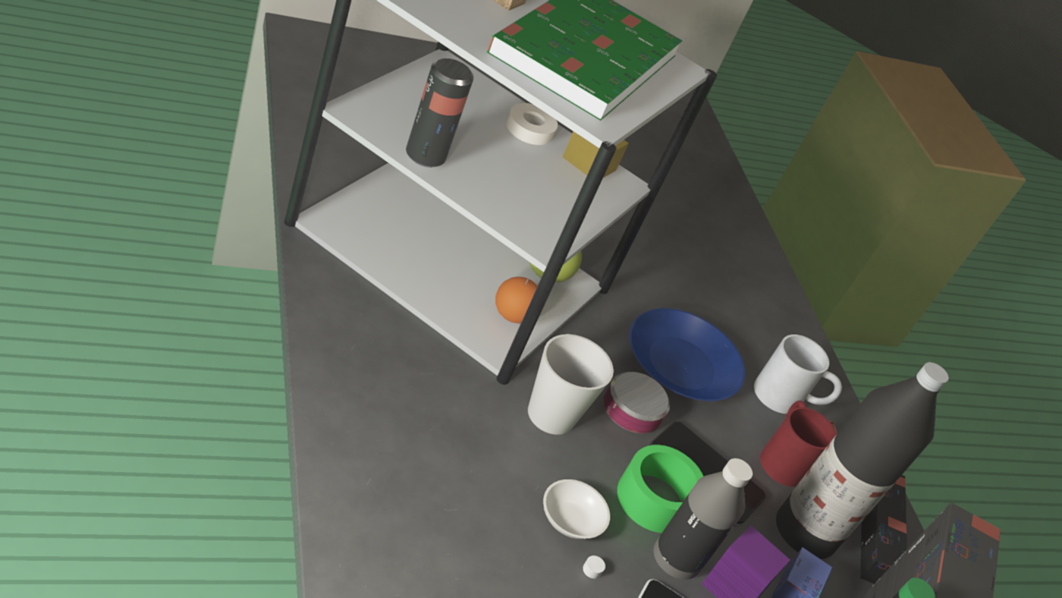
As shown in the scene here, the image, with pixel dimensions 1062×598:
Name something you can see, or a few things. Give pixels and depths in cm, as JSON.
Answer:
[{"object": "block", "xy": [746, 568], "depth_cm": 131.3}]

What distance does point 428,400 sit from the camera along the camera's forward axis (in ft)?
4.72

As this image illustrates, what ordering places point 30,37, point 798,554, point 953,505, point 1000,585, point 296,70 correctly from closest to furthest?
point 953,505, point 798,554, point 296,70, point 1000,585, point 30,37

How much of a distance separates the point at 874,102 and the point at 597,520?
164.3 cm

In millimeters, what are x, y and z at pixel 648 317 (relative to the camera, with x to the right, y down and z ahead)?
(171, 27, 1662)

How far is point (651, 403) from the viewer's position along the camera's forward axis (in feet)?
4.96

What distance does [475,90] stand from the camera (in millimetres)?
1609

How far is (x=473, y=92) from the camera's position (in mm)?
1604

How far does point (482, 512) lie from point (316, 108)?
0.55m

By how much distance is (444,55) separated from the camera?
1651mm

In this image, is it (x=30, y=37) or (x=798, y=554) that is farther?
(x=30, y=37)

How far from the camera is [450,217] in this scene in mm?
1699

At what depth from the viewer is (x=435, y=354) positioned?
4.917ft

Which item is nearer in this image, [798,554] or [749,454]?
[798,554]

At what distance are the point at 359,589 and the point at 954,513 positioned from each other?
666mm

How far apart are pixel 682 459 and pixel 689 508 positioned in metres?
0.14

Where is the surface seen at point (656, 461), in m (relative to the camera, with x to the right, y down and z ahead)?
(0.159, 0.206, 1.448)

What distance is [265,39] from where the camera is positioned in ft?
6.27
